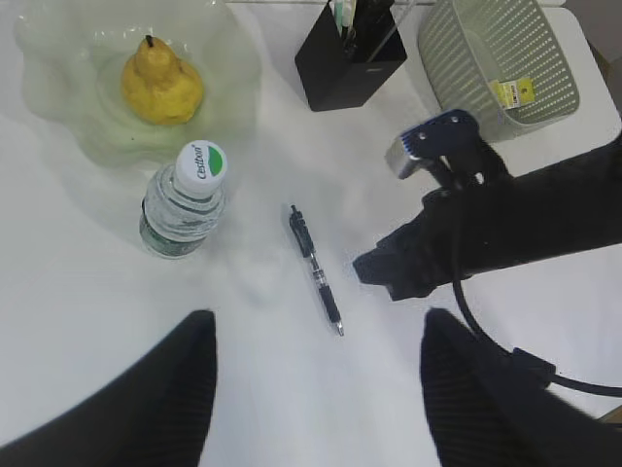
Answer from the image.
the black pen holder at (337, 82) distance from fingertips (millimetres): 430
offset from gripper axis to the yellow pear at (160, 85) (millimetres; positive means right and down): -142, -28
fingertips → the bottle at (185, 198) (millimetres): 231
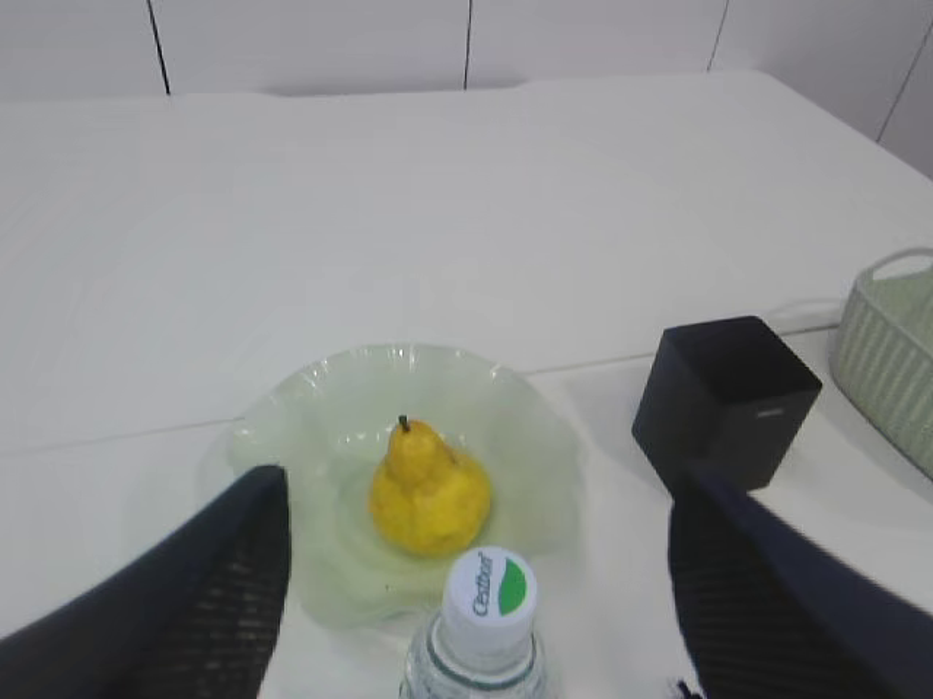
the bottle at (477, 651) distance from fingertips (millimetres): 160
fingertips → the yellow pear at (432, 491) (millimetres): 302
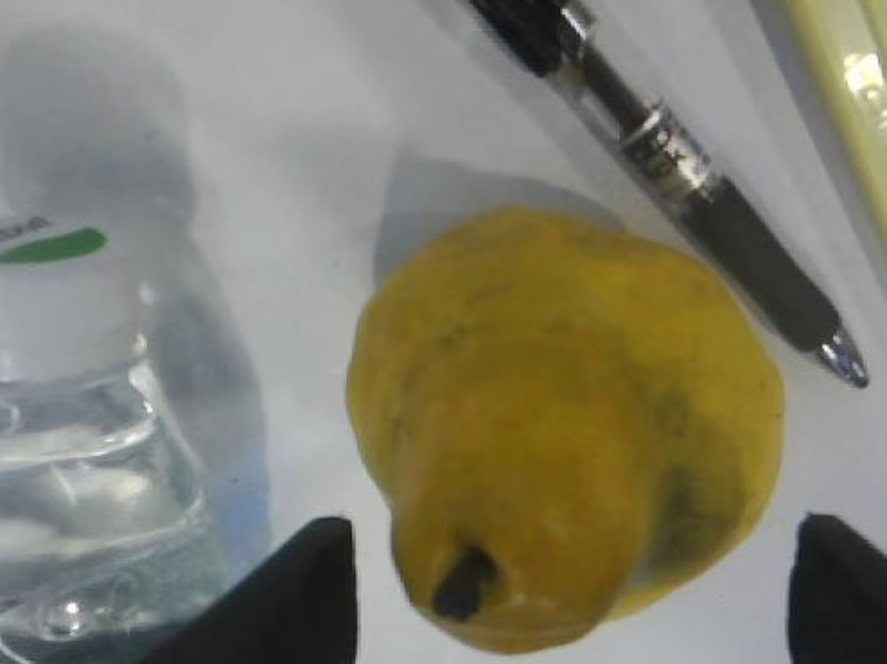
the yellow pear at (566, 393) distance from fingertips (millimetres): 27
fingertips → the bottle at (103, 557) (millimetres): 82
